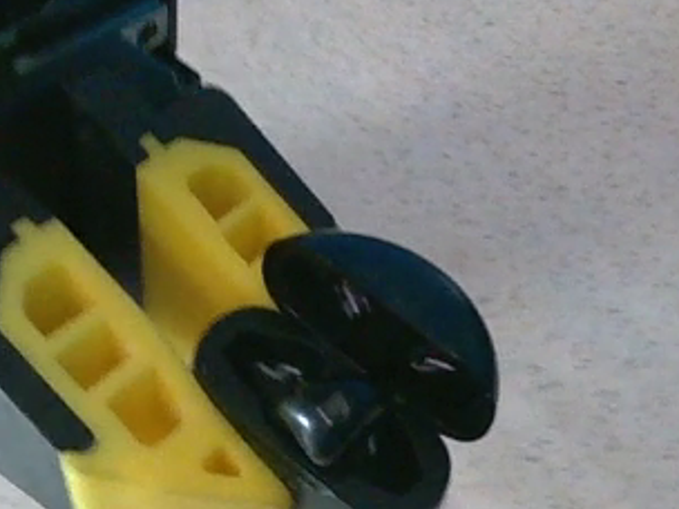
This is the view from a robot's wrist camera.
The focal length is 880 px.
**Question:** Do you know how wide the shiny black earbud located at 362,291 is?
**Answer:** 21 millimeters.

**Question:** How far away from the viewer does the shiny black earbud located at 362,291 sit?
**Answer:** 143 millimeters.

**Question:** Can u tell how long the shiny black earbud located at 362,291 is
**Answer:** 43 millimeters.

